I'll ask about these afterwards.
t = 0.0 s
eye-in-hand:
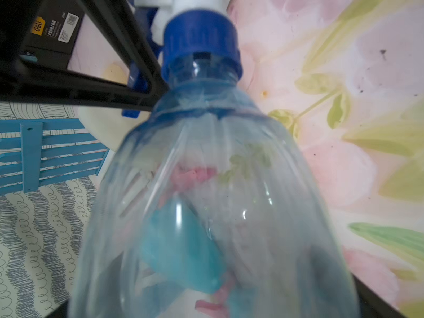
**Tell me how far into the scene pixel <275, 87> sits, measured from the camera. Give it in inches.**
6.8

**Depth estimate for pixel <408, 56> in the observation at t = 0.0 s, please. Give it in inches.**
4.4

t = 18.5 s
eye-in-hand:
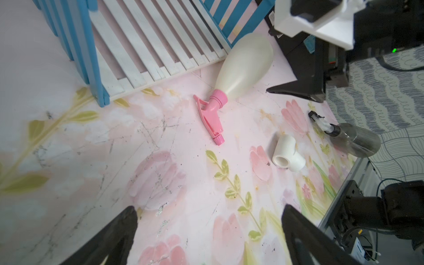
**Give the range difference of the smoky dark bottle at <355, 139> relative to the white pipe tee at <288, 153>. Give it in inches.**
5.2

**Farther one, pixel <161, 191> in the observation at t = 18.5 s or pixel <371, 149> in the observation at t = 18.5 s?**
pixel <371, 149> in the observation at t = 18.5 s

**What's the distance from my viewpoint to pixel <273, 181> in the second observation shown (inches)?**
12.0

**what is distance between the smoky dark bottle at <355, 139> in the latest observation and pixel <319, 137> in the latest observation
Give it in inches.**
3.4

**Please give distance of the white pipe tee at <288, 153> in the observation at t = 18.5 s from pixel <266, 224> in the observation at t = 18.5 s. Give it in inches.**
5.1

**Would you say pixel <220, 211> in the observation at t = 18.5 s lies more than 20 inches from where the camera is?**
No

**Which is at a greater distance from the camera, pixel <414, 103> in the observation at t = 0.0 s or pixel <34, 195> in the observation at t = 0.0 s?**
pixel <34, 195> in the observation at t = 0.0 s

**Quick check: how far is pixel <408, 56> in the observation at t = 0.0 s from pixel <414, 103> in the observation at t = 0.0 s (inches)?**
1.2

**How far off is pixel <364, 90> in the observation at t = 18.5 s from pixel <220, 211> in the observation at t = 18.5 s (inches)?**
25.9

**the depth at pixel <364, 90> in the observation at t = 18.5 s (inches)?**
21.1

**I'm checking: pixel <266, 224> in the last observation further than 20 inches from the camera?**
No

